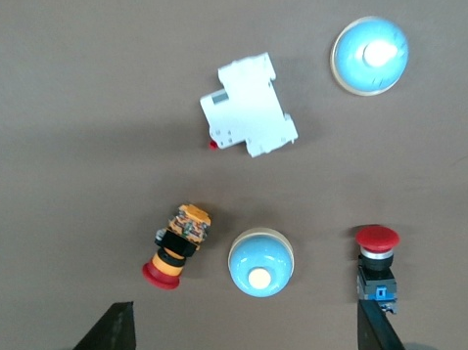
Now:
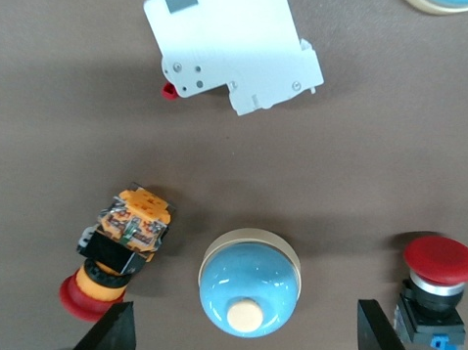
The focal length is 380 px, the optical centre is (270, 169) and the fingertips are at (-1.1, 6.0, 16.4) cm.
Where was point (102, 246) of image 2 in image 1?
[171, 239]
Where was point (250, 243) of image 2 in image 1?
[260, 236]
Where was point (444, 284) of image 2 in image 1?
[380, 252]
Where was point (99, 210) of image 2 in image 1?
[167, 217]
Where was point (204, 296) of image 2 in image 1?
[232, 271]
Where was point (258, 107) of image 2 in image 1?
[263, 152]
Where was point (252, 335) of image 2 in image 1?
[264, 293]
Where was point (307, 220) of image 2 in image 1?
[295, 220]
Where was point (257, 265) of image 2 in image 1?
[266, 248]
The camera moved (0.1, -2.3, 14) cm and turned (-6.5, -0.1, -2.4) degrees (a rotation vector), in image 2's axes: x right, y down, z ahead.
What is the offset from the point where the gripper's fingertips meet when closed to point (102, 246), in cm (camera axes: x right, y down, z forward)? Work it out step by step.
In image 1: (171, 239)
Lens distortion: small
Corrected for the turn = (171, 239) rotated by (6.5, 0.1, 2.4) degrees = (171, 191)
Parallax in x = 171 - 102 = 69 px
Pixels from centre = 171 - 270 = -99 px
Depth = (focal length · move right - pixels from centre · move ahead) / parallax = (380 · 0.1 - (-99) · 14) / 69 = (38 - (-1386)) / 69 = 1424 / 69 = 20.6 cm
Right of the camera = (x - centre x) · depth / focal length = (102 - 270) · 20.6 / 380 = -9.1 cm
Down from the camera = (y - centre y) · depth / focal length = (246 - 169) · 20.6 / 380 = 4.2 cm
From the fingertips = (right, down, depth) - fingertips = (-9.1, 4.2, 20.6) - (-1.1, 6.0, 16.4) = (-8.0, -1.8, 4.2) cm
Is that point where the fingertips would close? no
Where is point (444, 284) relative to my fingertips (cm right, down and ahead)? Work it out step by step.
In image 1: (380, 252)
Lens distortion: small
Corrected for the turn = (380, 252) rotated by (6.5, 0.1, 2.4) degrees = (376, 212)
Parallax in y = 212 - 284 = -72 px
Pixels from centre = 212 - 169 = 43 px
Depth = (focal length · move down - pixels from centre · move ahead) / parallax = (380 · (-2.3) - 43 · 14) / (-72) = (-874 - 602) / (-72) = -1476 / (-72) = 20.5 cm
Right of the camera = (x - centre x) · depth / focal length = (444 - 270) · 20.5 / 380 = 9.4 cm
Down from the camera = (y - centre y) · depth / focal length = (284 - 169) · 20.5 / 380 = 6.2 cm
From the fingertips = (right, down, depth) - fingertips = (9.4, 6.2, 20.5) - (-1.1, 6.0, 16.4) = (10.5, 0.2, 4.1) cm
Is that point where the fingertips would close? no
